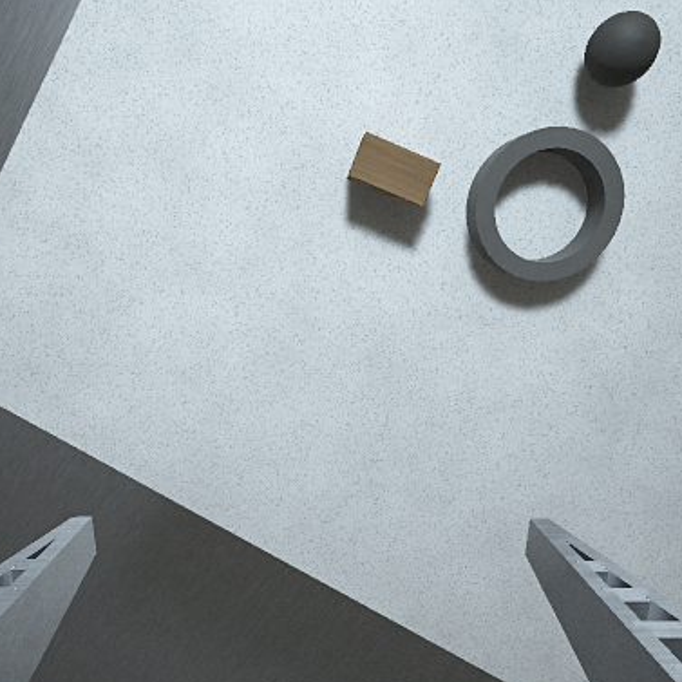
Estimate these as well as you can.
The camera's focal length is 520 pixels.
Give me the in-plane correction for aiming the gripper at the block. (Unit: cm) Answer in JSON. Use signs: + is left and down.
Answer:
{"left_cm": -5.3, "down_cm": -8.8}
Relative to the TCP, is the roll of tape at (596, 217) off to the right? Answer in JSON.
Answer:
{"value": true}
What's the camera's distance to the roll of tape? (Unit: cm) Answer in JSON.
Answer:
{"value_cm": 37.1}
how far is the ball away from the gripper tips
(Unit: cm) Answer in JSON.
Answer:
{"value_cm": 36.4}
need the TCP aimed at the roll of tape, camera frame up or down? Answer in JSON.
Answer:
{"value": "up"}
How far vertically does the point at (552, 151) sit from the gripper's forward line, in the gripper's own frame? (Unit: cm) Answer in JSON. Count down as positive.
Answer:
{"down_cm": -10.3}
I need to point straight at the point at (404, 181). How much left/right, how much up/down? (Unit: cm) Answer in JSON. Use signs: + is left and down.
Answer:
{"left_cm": -6.1, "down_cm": -8.1}
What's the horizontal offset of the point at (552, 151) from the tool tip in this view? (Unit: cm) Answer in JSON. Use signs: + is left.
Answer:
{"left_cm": -16.8}
